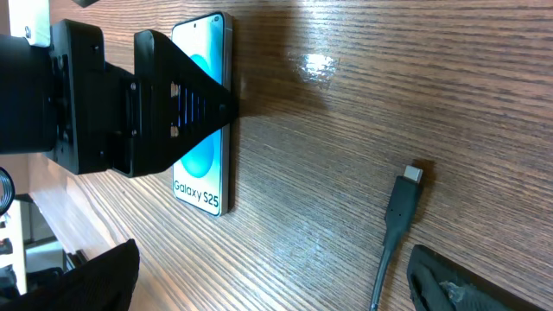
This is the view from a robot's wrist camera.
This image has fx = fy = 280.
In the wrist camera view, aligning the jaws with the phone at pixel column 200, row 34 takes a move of 5 centimetres left and 7 centimetres up.
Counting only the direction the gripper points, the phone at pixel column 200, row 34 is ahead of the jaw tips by 14 centimetres.
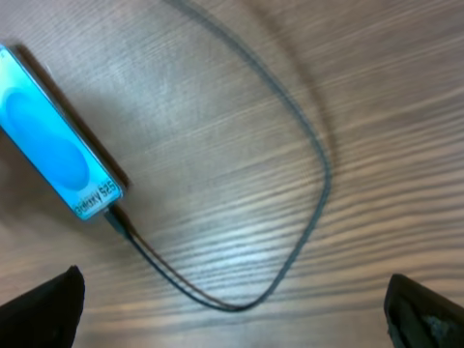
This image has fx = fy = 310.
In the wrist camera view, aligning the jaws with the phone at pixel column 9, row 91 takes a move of 18 centimetres left and 3 centimetres up.
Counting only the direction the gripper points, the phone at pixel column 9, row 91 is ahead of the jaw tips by 18 centimetres.
